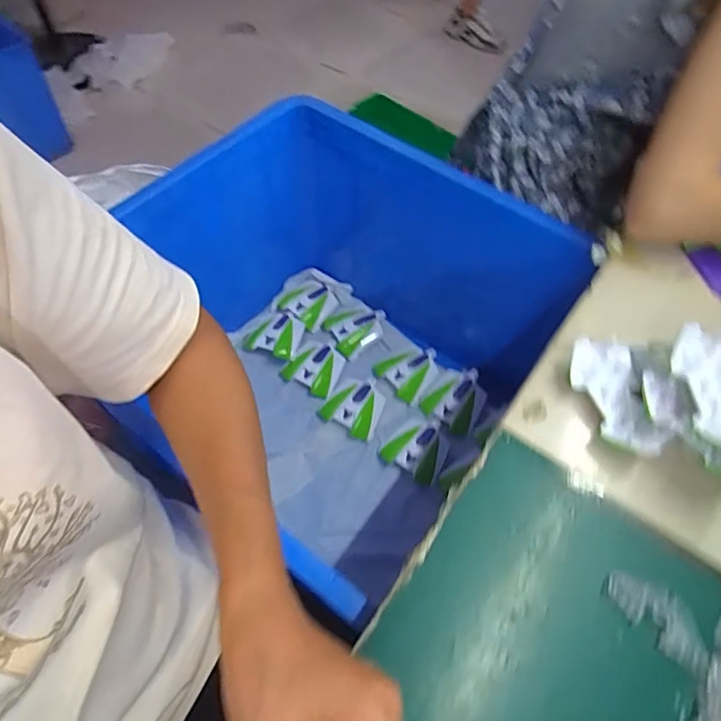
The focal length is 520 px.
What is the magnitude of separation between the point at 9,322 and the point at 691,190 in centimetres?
55.8

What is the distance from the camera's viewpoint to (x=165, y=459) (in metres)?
0.470

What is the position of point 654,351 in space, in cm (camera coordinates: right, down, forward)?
(25.7, -0.8, 45.5)

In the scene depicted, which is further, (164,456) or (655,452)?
(164,456)

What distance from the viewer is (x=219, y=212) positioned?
91.8 centimetres

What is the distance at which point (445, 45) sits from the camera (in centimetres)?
230.7

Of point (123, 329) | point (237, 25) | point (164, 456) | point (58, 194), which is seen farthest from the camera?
point (237, 25)

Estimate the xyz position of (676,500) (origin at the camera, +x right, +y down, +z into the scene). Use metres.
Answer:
(0.241, 0.107, 0.399)

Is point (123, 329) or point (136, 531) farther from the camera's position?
point (136, 531)

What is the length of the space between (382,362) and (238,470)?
1.980ft

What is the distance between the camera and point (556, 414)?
431mm

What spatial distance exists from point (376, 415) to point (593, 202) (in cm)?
43.8

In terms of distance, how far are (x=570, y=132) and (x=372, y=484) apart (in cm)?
54.4

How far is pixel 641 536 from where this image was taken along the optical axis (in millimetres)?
372

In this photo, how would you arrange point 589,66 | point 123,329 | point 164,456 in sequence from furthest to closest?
point 589,66, point 164,456, point 123,329

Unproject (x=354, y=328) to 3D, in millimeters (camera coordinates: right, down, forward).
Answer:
(-11, -56, 915)

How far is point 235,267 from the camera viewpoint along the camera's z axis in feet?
3.287

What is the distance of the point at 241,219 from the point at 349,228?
8.01 inches

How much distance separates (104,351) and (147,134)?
205.5cm

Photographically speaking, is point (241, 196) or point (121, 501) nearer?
point (121, 501)

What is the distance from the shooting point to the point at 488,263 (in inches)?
31.14

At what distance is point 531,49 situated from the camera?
627 millimetres

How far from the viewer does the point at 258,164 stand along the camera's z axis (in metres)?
0.835
